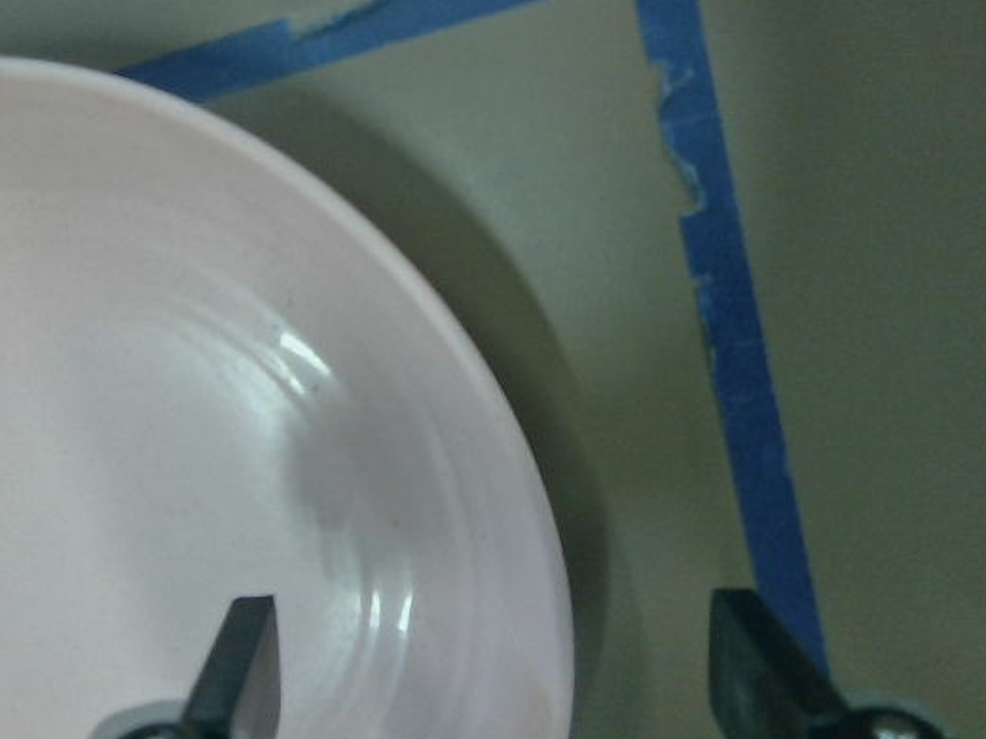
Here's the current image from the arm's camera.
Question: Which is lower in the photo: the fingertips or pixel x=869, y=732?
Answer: pixel x=869, y=732

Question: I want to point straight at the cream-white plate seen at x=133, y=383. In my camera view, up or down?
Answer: up

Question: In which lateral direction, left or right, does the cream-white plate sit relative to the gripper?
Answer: left

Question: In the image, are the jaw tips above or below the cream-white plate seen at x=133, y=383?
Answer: below

